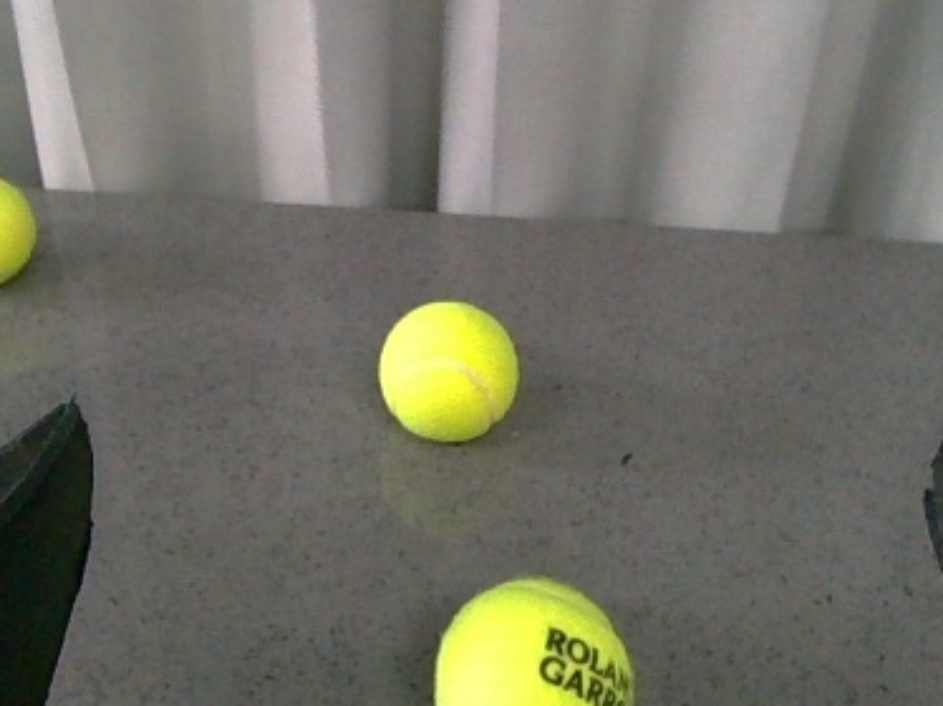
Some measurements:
[INFO] the ball at (530, 674) fingertip range: 25.2 cm
